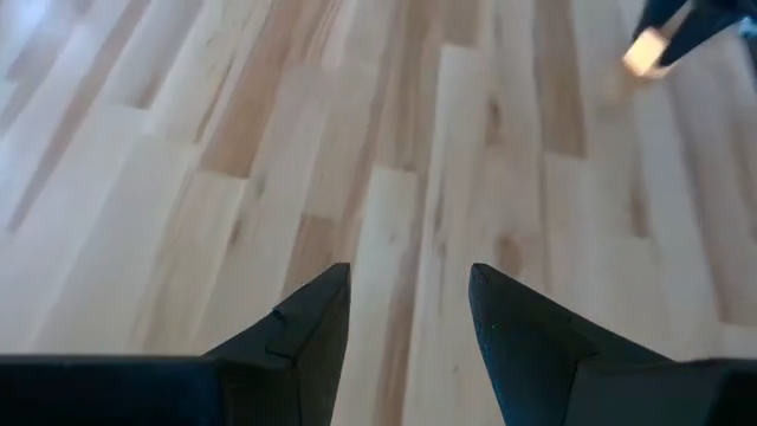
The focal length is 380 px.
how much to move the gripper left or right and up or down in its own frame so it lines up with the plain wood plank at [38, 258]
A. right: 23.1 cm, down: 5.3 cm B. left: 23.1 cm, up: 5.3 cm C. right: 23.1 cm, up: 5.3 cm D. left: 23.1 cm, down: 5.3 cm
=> D
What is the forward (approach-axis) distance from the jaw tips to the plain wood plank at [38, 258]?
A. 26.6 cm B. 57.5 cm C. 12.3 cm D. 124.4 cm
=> C
